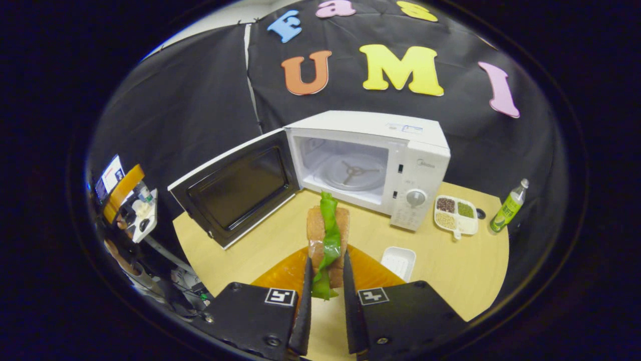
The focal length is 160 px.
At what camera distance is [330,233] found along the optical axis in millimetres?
121

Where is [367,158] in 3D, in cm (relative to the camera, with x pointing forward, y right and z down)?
(63.9, 18.5, -11.9)

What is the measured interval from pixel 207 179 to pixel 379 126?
42.8cm

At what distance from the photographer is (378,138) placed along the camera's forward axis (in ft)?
0.980

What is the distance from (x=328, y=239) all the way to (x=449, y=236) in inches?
16.37

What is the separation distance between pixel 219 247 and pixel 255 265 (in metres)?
0.150

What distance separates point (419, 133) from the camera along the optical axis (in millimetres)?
295

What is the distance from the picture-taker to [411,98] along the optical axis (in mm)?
480

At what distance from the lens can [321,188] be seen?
20.35 inches

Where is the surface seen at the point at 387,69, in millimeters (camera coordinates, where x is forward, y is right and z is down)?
(440, 260, -520)

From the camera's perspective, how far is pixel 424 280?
233mm

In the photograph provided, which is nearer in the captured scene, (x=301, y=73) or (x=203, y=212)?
(x=203, y=212)

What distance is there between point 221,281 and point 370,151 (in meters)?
0.727

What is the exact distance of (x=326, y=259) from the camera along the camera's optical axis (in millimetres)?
107

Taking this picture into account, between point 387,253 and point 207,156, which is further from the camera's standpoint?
point 207,156

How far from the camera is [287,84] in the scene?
688mm

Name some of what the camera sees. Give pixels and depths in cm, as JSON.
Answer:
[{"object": "lettuce-wrapped bread sandwich", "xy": [326, 240], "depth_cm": 11.7}, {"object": "open white microwave", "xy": [370, 160], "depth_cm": 62.6}]

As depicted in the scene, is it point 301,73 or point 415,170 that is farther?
point 301,73
